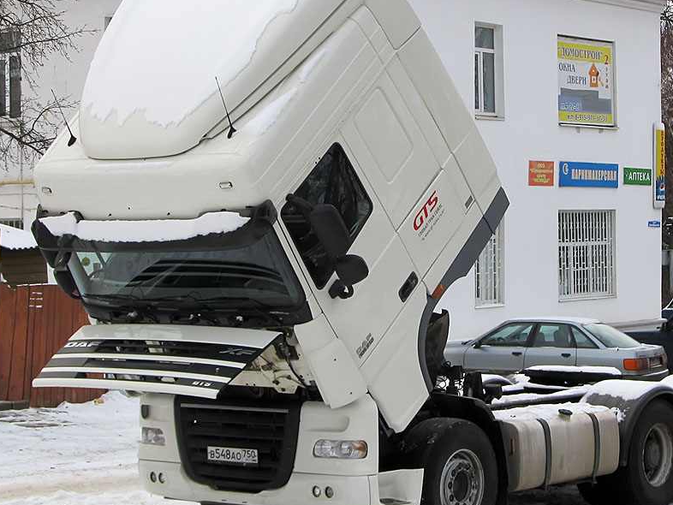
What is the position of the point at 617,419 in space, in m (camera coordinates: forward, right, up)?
(10.13, 2.37, -1.41)

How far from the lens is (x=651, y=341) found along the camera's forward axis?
2120 centimetres

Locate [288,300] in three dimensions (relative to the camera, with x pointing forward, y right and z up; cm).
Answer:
(754, -29, -29)

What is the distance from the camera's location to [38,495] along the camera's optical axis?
1119cm

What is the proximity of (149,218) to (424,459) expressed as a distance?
8.42 ft

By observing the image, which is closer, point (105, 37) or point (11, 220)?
point (105, 37)

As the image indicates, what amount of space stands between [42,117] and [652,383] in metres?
15.9

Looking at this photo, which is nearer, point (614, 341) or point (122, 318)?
point (122, 318)

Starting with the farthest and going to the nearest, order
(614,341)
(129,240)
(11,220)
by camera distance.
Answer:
(11,220) → (614,341) → (129,240)

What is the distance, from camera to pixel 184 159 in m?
7.43

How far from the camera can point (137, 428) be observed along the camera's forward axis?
15.3m

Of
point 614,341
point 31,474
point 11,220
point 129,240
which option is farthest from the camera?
point 11,220

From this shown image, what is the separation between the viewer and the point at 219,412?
28.0ft

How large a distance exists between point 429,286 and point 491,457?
4.66 ft

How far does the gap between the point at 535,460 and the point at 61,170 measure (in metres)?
4.23

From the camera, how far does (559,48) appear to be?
25.4 m

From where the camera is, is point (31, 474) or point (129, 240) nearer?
point (129, 240)

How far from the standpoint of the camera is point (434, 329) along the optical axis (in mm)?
9012

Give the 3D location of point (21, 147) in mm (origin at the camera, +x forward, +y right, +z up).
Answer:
(22193, -5723, 1912)

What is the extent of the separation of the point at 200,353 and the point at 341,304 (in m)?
0.95

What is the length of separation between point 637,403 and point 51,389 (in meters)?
8.63

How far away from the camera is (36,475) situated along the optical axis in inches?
487

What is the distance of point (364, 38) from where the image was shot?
820 centimetres
